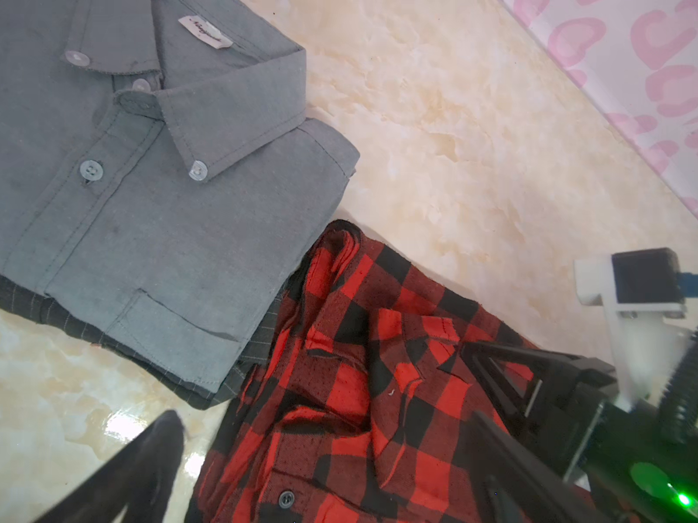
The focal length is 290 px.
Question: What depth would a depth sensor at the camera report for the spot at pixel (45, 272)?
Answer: 15.1 centimetres.

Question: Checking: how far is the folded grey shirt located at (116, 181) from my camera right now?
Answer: 17.3 centimetres.

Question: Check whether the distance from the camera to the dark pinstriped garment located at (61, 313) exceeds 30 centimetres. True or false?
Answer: False.

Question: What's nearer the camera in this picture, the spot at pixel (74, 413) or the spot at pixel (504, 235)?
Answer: The spot at pixel (74, 413).

